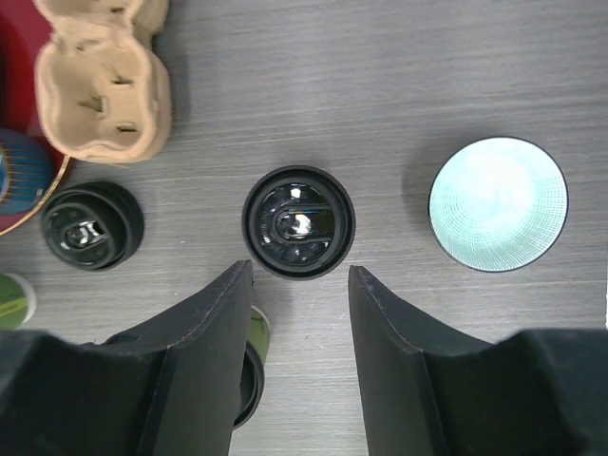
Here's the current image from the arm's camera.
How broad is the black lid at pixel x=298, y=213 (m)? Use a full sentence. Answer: The black lid at pixel x=298, y=213 has a width of 0.085m.
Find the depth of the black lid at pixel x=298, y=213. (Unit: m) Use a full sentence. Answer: The depth of the black lid at pixel x=298, y=213 is 0.275m.
